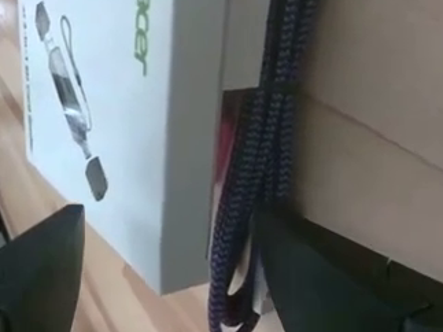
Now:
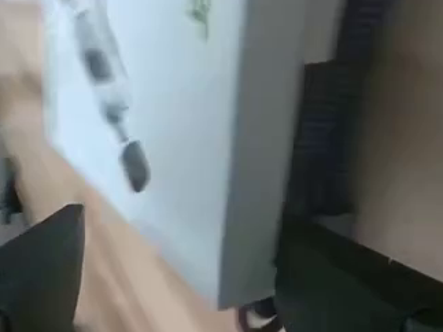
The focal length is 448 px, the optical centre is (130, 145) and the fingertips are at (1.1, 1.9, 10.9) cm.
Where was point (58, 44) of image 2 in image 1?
[34, 74]
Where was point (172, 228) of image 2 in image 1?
[129, 230]
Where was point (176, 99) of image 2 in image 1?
[131, 122]
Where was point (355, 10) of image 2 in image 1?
[278, 44]
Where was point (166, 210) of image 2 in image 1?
[124, 214]
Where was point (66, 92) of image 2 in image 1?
[40, 115]
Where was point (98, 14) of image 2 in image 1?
[66, 51]
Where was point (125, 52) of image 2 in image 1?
[86, 85]
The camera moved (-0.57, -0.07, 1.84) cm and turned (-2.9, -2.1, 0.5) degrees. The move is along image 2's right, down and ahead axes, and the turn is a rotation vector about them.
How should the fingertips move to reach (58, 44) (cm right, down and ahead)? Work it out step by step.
Same point in image 1: (34, 74)
Lens distortion: small
Corrected for the turn = (34, 74) rotated by (2.9, 2.1, -0.5) degrees = (50, 52)
Shift in x = 50 - 58 = -8 px, too small to triangulate
Estimated depth ≈ 14.5 cm
Right of the camera = (x - centre x) * depth / focal length = (58 - 130) * 14.5 / 448 = -2.3 cm
Down from the camera = (y - centre y) * depth / focal length = (44 - 145) * 14.5 / 448 = -3.3 cm
Offset = (right, down, depth) - fingertips = (-2.3, -3.3, 14.5) - (1.1, 1.9, 10.9) = (-3.4, -5.2, 3.6) cm
Between the fingers? no
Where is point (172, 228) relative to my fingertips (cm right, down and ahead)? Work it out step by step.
Same point in image 1: (129, 230)
Lens distortion: small
Corrected for the turn = (129, 230) rotated by (2.9, 2.1, -0.5) degrees = (146, 207)
Shift in x = 146 - 172 = -26 px
Pixels from centre = 146 - 130 = 16 px
Depth = (focal length * move right - pixels from centre * move ahead) / shift = (448 * (-0.57) - 16 * 1.84) / (-26) = (-255.36 - 29.44) / (-26) = -284.8 / (-26) = 11.0 cm
Right of the camera = (x - centre x) * depth / focal length = (172 - 130) * 11.0 / 448 = 1.0 cm
Down from the camera = (y - centre y) * depth / focal length = (228 - 145) * 11.0 / 448 = 2.0 cm
Offset = (right, down, depth) - fingertips = (1.0, 2.0, 11.0) - (1.1, 1.9, 10.9) = (-0.1, 0.1, 0.1) cm
Between the fingers? yes
